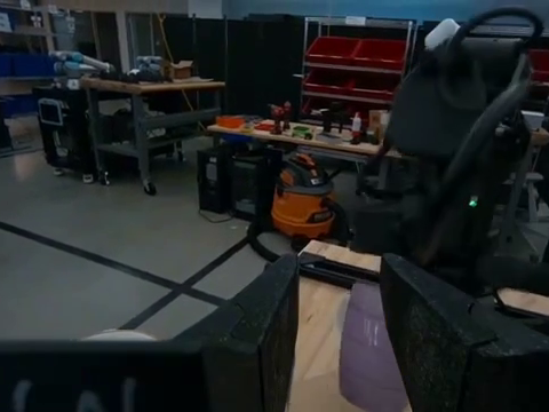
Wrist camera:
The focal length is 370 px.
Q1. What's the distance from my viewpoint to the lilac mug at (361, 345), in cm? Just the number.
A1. 31.5

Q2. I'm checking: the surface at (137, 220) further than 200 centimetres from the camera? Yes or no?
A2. Yes

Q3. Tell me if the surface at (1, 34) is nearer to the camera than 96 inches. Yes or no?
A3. No

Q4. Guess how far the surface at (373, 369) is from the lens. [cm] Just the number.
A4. 30.2

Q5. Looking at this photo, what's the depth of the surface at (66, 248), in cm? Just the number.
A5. 289.0

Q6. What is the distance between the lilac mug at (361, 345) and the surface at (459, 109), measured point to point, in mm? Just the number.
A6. 208

